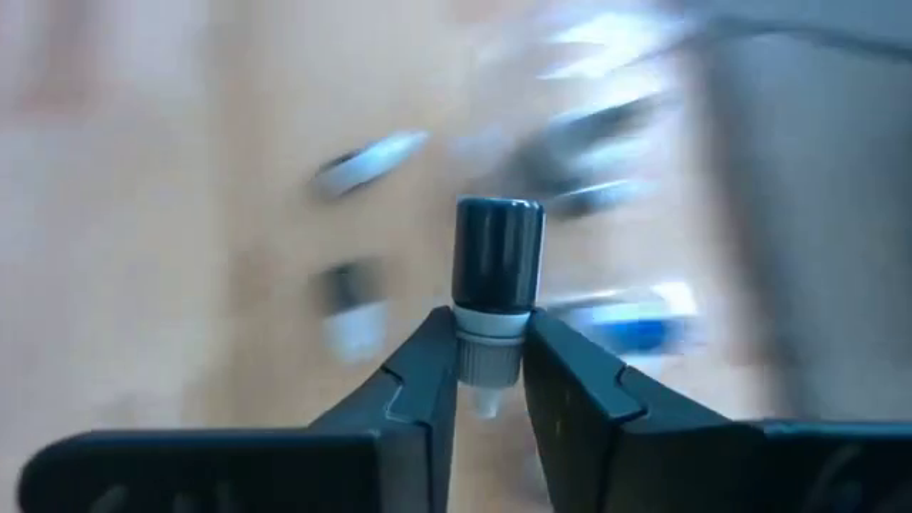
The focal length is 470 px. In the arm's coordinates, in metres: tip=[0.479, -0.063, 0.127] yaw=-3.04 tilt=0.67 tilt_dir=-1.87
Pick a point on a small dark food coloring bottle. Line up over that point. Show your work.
Small dark food coloring bottle: pixel (498, 264)
Where the gripper would land: (396, 355)
Gap right in the image ~ -0.008 m (as if seen from straight overhead; perspective puts the point's pixel right of the landing spot)
Gap up in the image ~ 0.012 m
Image right, in the arm's axes = (cos(yaw), sin(yaw)) = (cos(-3.04), sin(-3.04)) = (-0.995, -0.101)
Image up, in the arm's axes = (-sin(yaw), cos(yaw)) = (0.101, -0.995)
Move = gap right * image right + gap up * image up = -0.008 * (-0.995, -0.101) + 0.012 * (0.101, -0.995) = (0.009, -0.011) m
Goal = tip + move = (0.479, -0.063) + (0.009, -0.011) = (0.488, -0.074) m
Distance to move = sqrt(0.009**2 + (-0.011)**2) = 0.014 m
Lined up before moving (within 0.02 m)? 0.014 < 0.02, so yes
